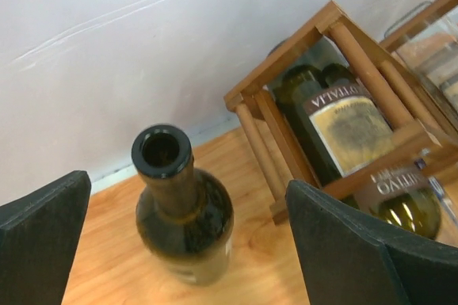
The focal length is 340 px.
**Which direction, right or left, gets the wine rack seen at (428, 140) over to the bottle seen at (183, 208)?**
left

**Judging by the image, which way, down or up, should the wine rack seen at (428, 140) go to reach the bottle?**
down

